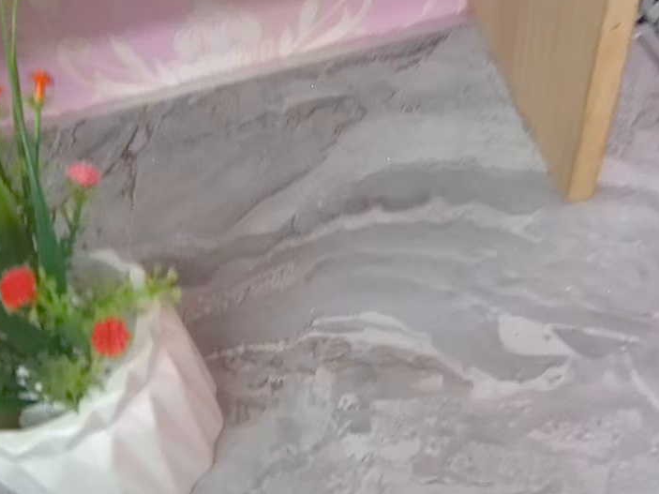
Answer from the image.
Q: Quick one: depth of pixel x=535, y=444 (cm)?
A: 26.2
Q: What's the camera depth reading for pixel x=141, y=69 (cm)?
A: 47.7
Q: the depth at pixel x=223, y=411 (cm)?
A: 29.3
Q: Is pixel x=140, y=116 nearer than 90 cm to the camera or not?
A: Yep
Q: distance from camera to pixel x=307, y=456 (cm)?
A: 27.3
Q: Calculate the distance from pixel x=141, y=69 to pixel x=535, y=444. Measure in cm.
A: 37.0
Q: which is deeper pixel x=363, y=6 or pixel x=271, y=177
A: pixel x=363, y=6
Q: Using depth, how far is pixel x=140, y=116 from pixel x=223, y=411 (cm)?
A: 23.6
